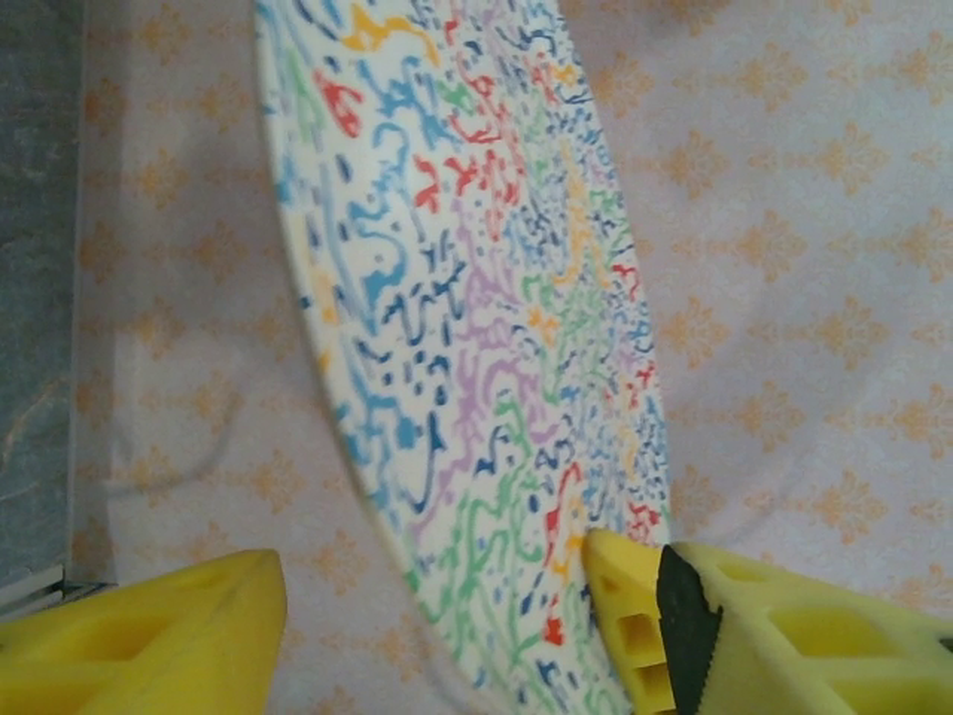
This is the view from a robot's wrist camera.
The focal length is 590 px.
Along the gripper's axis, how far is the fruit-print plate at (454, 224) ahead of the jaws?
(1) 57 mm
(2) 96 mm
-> 1
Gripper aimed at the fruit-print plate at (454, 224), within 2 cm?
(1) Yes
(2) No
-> 2
